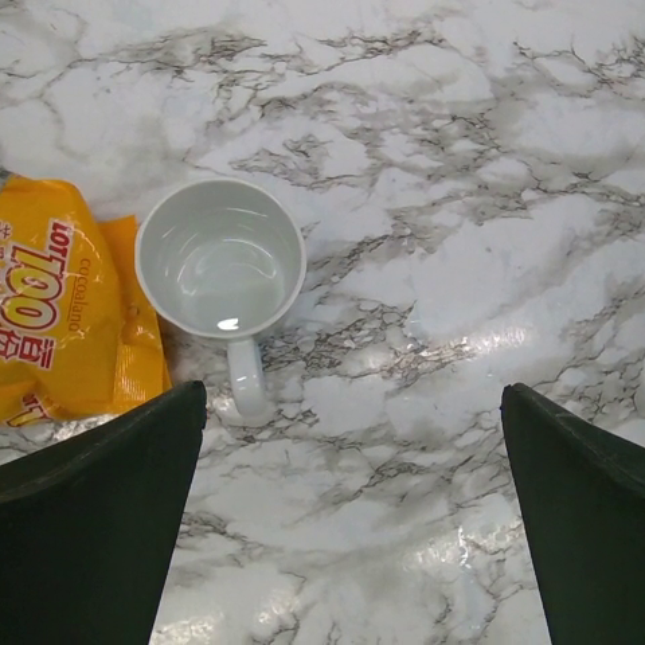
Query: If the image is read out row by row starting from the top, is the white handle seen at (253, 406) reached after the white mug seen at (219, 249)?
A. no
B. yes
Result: B.
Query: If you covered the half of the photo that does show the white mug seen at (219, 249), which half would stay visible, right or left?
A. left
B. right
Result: B.
